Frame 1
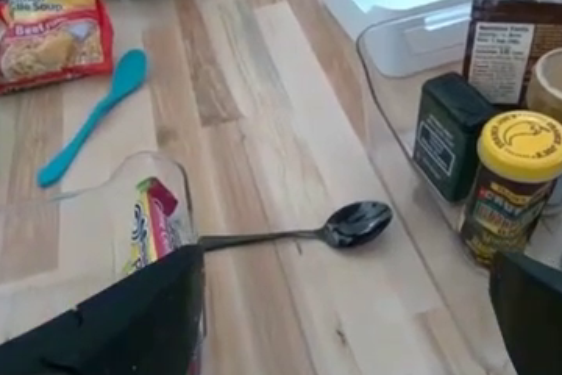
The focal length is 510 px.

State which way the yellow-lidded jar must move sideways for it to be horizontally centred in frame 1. Left
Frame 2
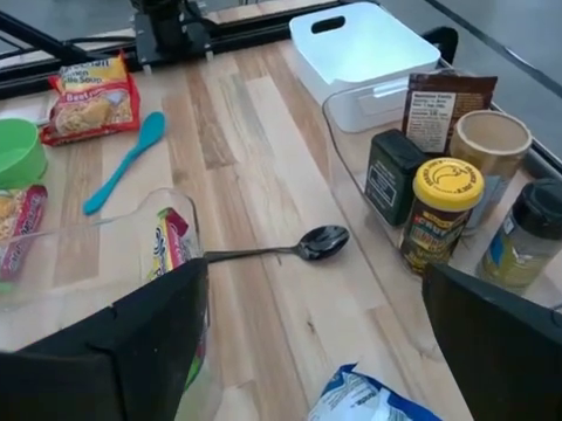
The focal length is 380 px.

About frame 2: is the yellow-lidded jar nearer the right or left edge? Right
